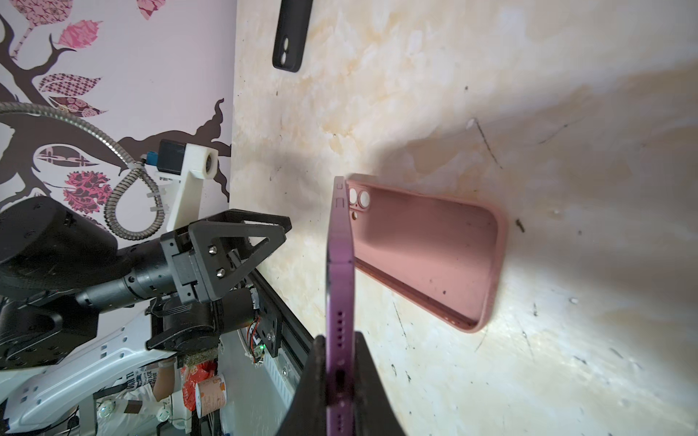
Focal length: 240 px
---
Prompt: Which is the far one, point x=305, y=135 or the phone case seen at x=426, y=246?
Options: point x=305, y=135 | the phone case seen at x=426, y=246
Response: point x=305, y=135

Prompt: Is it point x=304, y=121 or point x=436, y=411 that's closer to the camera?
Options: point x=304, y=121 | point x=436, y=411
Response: point x=436, y=411

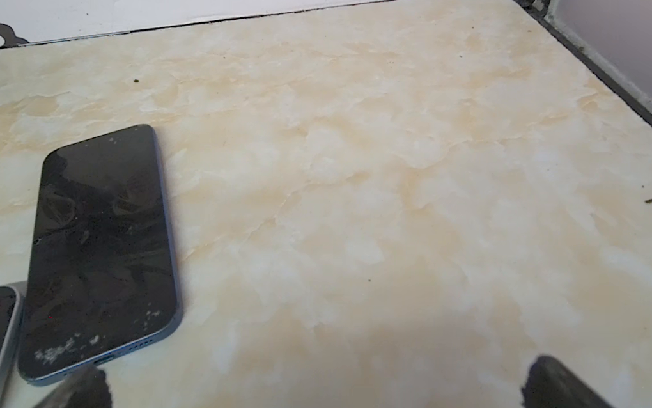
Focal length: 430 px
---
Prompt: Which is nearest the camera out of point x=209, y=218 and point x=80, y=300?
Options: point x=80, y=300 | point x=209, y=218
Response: point x=80, y=300

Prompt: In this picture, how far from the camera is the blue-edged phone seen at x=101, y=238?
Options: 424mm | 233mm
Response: 233mm

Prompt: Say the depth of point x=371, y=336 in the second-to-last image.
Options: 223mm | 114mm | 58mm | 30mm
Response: 223mm

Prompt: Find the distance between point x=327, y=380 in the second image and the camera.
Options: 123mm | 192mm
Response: 192mm

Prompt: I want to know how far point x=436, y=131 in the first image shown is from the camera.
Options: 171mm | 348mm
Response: 171mm

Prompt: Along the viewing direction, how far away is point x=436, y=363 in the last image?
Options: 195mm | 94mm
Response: 195mm

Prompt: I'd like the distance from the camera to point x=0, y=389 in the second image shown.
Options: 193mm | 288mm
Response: 193mm

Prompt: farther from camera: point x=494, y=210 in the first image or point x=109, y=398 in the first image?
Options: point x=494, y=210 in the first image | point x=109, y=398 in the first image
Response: point x=109, y=398 in the first image

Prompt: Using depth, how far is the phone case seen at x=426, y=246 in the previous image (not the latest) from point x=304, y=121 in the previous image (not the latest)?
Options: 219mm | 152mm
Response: 219mm

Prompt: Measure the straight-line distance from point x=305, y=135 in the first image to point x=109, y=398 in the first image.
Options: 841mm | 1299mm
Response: 1299mm

